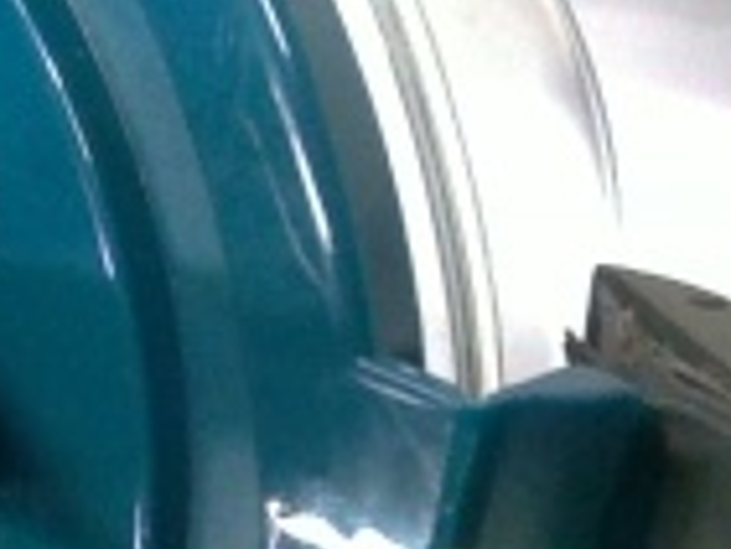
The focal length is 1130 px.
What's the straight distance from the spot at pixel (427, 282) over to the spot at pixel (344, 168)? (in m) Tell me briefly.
From the spot at pixel (427, 282) to the spot at pixel (344, 168) it is 0.010 metres.
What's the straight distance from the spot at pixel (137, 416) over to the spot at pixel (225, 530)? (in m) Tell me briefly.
From the spot at pixel (137, 416) to the spot at pixel (225, 530) it is 0.010 metres.
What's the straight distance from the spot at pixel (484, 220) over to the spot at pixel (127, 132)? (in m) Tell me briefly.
From the spot at pixel (484, 220) to the spot at pixel (127, 132) it is 0.026 metres.
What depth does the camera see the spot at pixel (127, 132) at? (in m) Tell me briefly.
Measured from the camera, the spot at pixel (127, 132) is 0.079 metres away.
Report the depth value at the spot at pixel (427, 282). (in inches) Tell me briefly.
The z-distance from the camera to the spot at pixel (427, 282) is 2.9 inches.
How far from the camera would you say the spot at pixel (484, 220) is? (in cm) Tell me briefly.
From the viewpoint of this photo, the spot at pixel (484, 220) is 8.2 centimetres away.
